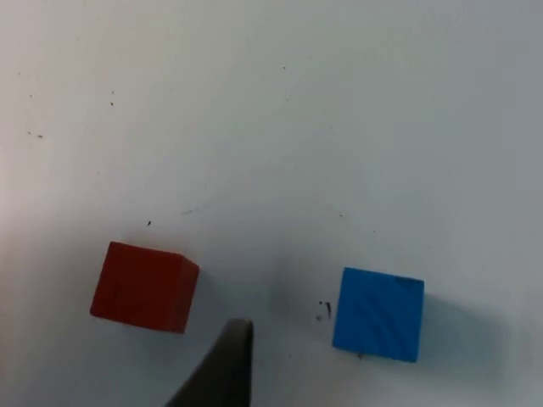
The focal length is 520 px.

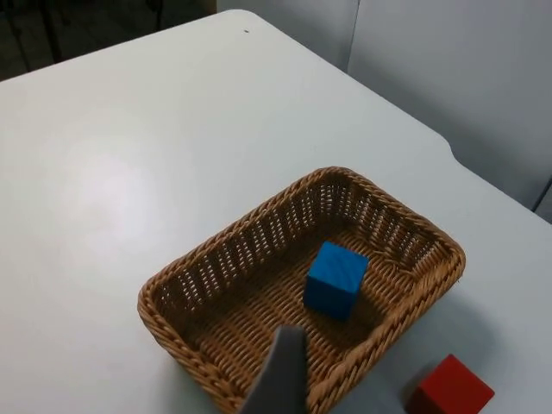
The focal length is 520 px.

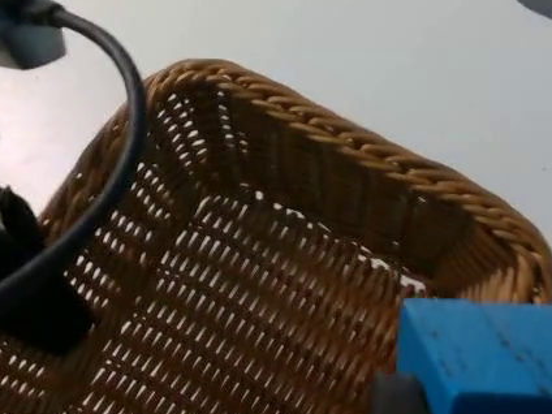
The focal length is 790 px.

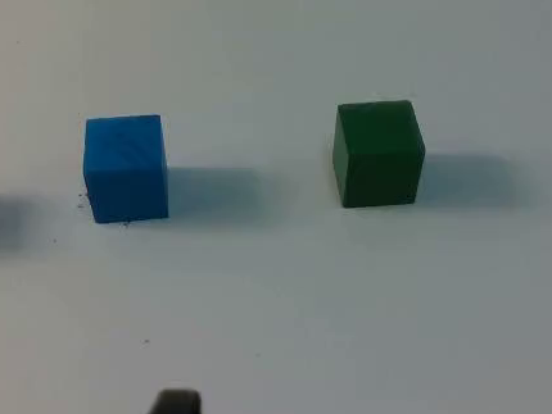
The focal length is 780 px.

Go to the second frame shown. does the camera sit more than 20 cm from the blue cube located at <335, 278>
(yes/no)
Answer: Yes.
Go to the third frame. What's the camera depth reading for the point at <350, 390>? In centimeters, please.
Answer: 42.6
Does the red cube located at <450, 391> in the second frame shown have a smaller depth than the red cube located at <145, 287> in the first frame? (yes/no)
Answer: No.
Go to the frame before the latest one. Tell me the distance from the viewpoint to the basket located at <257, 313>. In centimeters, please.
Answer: 45.6
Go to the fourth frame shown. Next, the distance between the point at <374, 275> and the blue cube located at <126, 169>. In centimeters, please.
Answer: 16.7
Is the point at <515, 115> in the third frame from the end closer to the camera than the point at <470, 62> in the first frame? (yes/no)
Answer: No.
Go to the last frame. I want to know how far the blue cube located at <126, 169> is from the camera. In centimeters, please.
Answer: 47.9
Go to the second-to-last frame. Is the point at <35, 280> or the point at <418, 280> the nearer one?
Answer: point at <35, 280>
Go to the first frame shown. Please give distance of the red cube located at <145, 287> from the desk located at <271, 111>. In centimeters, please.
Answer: 17.3
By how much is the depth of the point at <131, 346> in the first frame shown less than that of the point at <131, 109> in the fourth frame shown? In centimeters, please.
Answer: 22.3
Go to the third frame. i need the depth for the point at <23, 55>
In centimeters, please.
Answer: 32.5
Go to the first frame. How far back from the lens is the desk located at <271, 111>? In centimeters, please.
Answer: 41.1
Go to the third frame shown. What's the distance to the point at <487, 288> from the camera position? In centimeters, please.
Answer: 38.5
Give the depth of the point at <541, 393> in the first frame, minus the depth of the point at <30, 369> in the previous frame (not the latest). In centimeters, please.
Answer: -7.3
